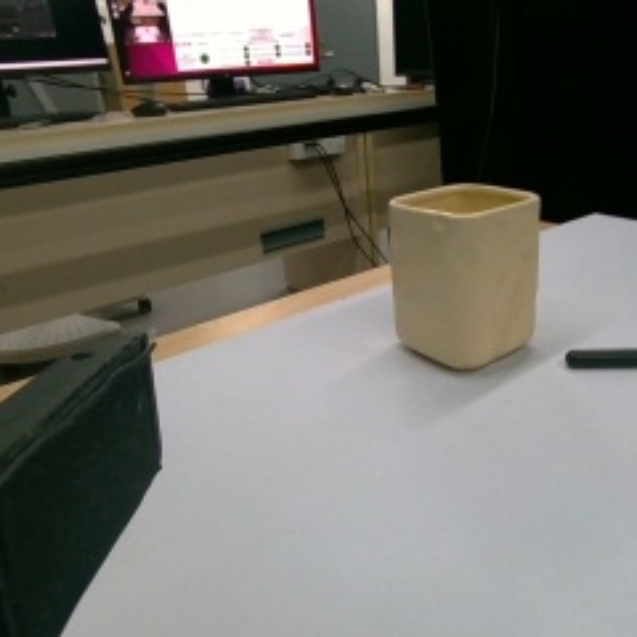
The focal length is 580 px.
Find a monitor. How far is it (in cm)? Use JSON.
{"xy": [216, 41], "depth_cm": 172.7}
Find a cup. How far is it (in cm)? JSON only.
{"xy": [463, 224], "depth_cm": 34.3}
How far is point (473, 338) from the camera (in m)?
0.38
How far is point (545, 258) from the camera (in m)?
0.60
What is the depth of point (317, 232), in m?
1.73
